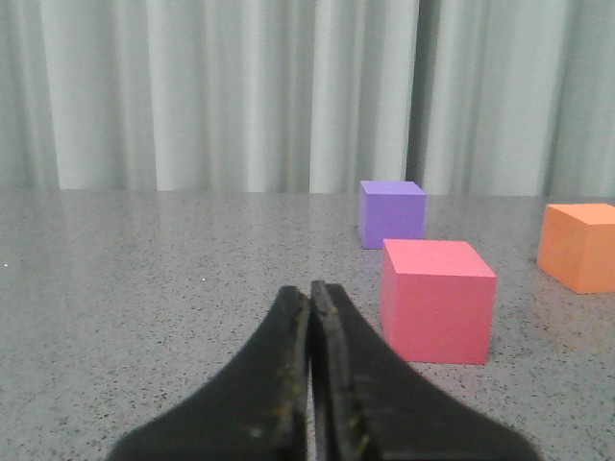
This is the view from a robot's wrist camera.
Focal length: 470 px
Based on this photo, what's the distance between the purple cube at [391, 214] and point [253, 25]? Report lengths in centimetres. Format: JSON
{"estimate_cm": 34.5}
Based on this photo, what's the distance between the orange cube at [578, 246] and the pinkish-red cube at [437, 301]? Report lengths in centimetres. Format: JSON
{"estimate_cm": 18.4}
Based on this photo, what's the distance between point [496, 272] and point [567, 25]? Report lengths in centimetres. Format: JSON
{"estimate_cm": 42.3}
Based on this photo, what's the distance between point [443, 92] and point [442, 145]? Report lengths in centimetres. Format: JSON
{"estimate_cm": 7.6}
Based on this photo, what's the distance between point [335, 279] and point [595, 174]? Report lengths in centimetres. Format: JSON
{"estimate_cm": 53.6}
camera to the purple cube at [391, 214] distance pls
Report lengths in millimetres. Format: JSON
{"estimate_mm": 480}
